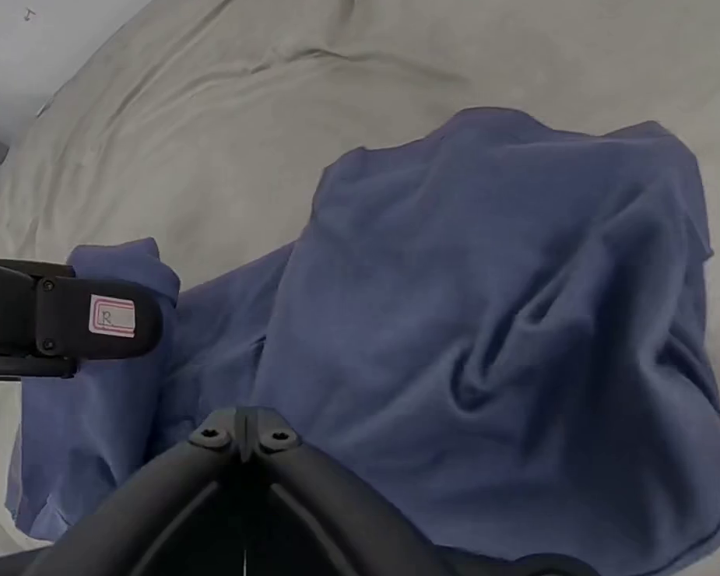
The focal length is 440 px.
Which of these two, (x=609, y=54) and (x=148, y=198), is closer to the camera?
(x=609, y=54)

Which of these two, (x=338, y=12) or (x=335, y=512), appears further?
(x=338, y=12)

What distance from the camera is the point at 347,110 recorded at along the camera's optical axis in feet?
0.878

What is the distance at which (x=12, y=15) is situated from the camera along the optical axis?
2.848 ft

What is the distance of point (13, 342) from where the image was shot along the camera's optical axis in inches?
5.43

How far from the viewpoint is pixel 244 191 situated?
0.293 metres

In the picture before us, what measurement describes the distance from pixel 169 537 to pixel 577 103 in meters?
0.222

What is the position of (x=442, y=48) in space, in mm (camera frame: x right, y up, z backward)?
(57, 141, -243)

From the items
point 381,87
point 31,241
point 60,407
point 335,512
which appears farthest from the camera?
point 31,241

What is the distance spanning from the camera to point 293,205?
260 mm

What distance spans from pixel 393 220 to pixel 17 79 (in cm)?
164.2

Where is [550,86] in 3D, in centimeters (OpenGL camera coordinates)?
(10.1, 9.4, -19.8)

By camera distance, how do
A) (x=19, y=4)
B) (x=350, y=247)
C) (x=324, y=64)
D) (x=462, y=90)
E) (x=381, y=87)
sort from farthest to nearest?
(x=19, y=4) → (x=324, y=64) → (x=381, y=87) → (x=462, y=90) → (x=350, y=247)

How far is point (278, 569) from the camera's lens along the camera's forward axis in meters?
0.082

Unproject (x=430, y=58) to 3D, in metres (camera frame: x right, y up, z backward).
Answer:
(0.048, 0.134, -0.244)

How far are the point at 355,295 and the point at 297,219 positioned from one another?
4.75 inches

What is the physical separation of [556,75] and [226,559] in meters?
0.237

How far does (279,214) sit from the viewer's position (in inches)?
10.41

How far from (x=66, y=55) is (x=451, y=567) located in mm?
1555

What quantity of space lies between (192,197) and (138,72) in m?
0.387

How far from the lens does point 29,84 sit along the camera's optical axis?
1.107 metres

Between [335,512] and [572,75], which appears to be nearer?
[335,512]

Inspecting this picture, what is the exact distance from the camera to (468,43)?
235 millimetres
